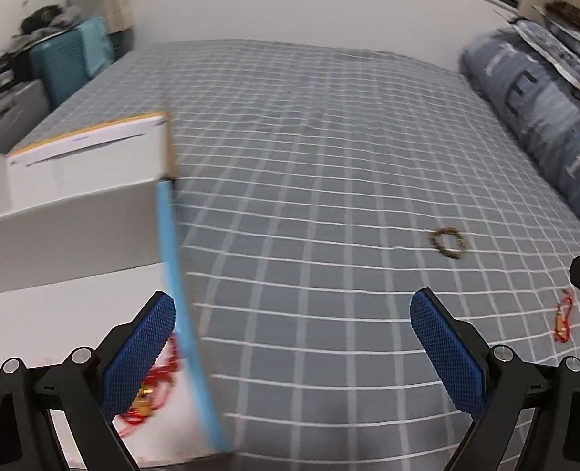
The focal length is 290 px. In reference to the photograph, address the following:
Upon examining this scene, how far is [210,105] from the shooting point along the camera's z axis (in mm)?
670

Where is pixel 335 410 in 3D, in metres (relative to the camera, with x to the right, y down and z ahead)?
(0.040, 0.160, 0.230)

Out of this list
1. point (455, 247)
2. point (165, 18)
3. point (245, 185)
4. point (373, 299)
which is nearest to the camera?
point (373, 299)

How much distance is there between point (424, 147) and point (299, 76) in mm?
460

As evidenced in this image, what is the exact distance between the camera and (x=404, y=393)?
241 millimetres

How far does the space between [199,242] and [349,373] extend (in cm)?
23.3

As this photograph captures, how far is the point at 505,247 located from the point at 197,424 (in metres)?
0.478

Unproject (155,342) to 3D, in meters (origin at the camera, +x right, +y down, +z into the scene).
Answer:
(-0.048, 0.039, 0.093)

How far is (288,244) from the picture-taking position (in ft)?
1.198

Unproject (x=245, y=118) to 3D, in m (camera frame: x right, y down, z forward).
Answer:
(-0.102, -0.265, 0.624)

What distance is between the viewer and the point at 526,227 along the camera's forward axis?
41.1cm

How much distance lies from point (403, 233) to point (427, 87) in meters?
0.705

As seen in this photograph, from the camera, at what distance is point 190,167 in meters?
0.477

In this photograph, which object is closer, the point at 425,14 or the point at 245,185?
the point at 245,185

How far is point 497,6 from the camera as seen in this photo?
0.660 m

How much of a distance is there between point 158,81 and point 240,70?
26.8 centimetres

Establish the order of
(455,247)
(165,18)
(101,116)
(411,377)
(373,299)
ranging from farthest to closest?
(165,18) > (101,116) > (455,247) > (373,299) > (411,377)

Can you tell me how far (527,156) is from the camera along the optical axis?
2.067 ft

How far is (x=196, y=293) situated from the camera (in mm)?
307

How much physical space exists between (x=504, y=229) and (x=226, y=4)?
1167mm

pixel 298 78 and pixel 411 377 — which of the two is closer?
pixel 411 377

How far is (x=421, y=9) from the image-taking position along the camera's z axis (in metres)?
0.776

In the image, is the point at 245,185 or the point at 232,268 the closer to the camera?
the point at 232,268
